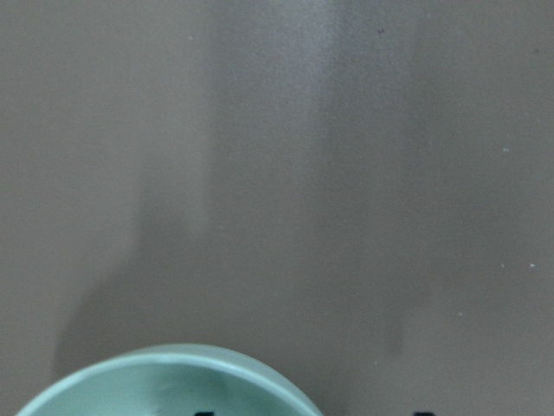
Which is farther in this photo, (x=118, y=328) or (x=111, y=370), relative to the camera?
(x=118, y=328)

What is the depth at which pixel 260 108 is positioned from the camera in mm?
182

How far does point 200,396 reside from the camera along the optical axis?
0.17m

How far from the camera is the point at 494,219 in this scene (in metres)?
0.18

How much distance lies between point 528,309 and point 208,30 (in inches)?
7.55

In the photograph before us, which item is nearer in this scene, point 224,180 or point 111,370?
point 111,370

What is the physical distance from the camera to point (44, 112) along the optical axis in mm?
185

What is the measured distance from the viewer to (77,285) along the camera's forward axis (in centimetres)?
18.5

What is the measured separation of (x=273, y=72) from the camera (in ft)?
0.60

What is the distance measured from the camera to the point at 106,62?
0.18m

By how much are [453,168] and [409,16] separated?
2.80 inches

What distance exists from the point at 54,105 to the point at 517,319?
9.13 inches

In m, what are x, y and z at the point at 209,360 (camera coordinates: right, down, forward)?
(-0.025, 0.056, 0.146)

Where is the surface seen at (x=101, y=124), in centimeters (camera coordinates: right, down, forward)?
(-8.1, -3.8, 18.4)

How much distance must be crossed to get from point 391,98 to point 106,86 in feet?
0.43

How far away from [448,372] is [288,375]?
2.84 inches

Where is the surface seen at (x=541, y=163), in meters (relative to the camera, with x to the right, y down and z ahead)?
(0.118, -0.019, 0.178)

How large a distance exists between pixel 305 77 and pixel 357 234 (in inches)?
2.94

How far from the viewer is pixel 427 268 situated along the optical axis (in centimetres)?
18.0

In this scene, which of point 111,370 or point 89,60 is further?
point 89,60

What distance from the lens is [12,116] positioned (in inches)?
7.28
